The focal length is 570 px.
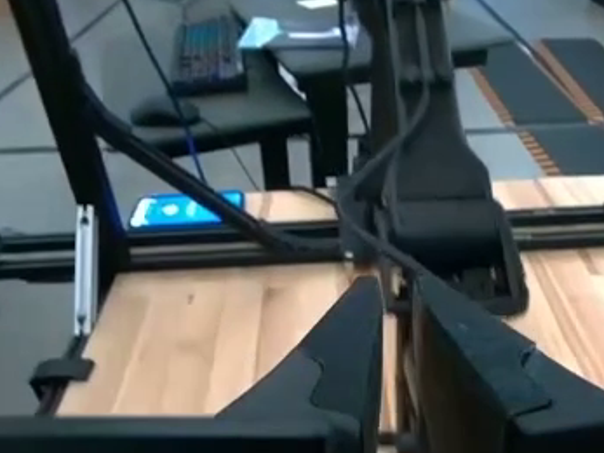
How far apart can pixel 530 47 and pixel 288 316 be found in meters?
3.786

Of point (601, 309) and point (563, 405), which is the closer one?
point (563, 405)

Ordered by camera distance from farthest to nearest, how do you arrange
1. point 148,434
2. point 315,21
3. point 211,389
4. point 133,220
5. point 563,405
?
1. point 315,21
2. point 133,220
3. point 211,389
4. point 563,405
5. point 148,434

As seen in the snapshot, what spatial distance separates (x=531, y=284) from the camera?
2.246 feet

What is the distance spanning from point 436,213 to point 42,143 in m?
3.062

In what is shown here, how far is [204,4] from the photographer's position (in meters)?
1.507

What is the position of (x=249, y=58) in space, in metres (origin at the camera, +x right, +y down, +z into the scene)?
(-0.106, -0.347, 1.165)

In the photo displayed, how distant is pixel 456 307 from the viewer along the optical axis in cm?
9.0

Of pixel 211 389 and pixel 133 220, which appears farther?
pixel 133 220

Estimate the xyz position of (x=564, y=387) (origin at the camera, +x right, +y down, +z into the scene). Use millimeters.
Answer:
(30, 19, 63)

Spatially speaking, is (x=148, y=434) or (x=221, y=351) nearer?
(x=148, y=434)

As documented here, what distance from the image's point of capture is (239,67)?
1107 mm

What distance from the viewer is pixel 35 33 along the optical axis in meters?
0.578

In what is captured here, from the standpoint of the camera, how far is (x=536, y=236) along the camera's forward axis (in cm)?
73.8

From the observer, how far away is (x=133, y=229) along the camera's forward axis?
2.695ft

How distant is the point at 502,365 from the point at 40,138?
332.8 centimetres

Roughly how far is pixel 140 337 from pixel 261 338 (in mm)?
141

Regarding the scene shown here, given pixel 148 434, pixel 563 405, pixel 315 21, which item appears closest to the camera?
pixel 148 434

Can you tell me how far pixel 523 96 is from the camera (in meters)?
3.145

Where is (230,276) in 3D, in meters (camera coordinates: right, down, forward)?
(-0.091, 0.064, 0.745)

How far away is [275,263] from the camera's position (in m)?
0.755

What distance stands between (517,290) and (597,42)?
4.273 metres

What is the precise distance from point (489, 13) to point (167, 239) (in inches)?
180.02
